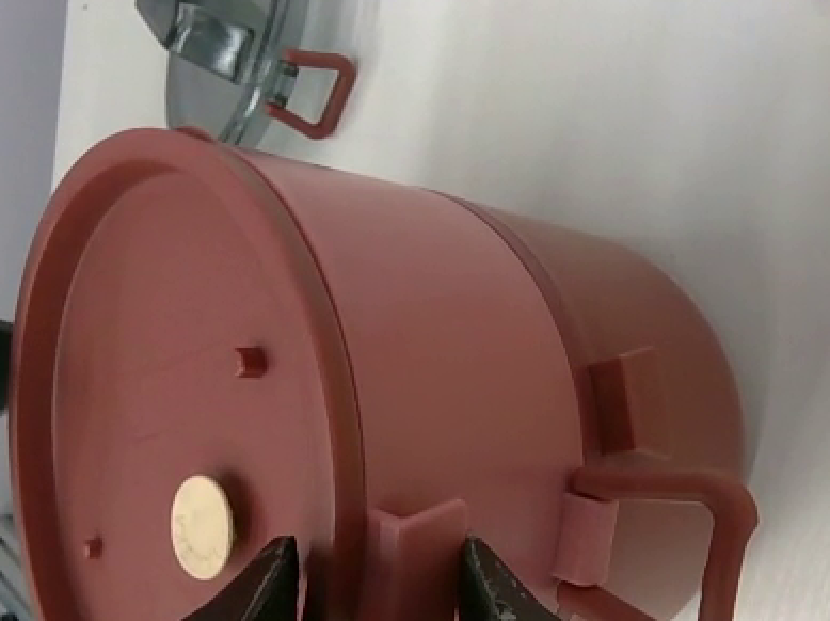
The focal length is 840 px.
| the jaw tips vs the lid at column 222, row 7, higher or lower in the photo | lower |
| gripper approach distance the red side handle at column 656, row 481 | 0.8 inches |
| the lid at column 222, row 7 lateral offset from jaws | 3.1 inches left |
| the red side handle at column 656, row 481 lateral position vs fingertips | 2.2 inches right |
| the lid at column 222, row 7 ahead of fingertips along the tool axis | 13.3 inches |
